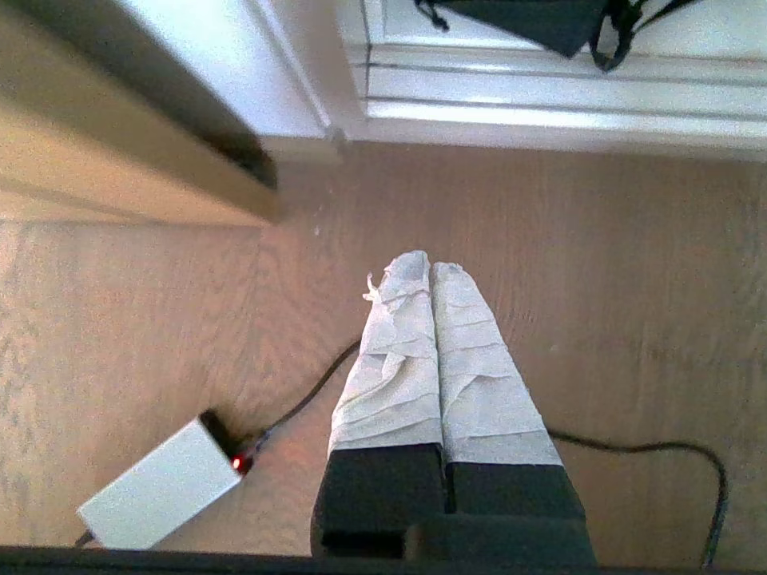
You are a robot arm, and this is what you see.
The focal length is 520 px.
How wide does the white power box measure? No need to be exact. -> 0.10 metres.
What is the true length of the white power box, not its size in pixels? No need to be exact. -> 0.22 metres.
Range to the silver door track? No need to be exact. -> 0.63 metres.
